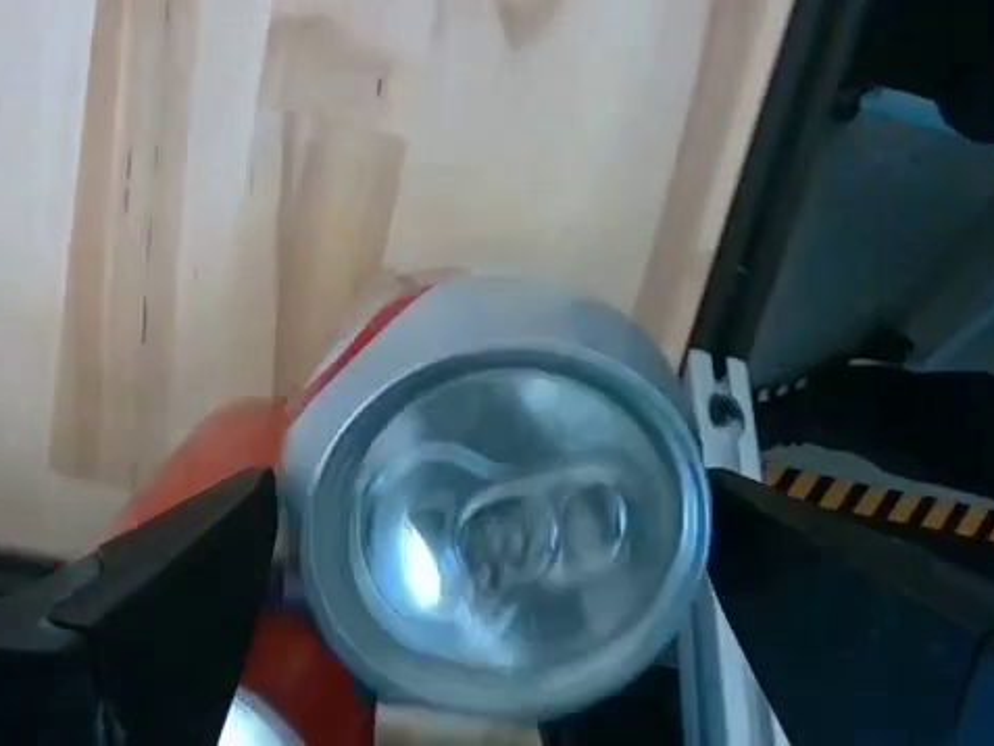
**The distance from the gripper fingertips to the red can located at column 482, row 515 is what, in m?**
0.018m

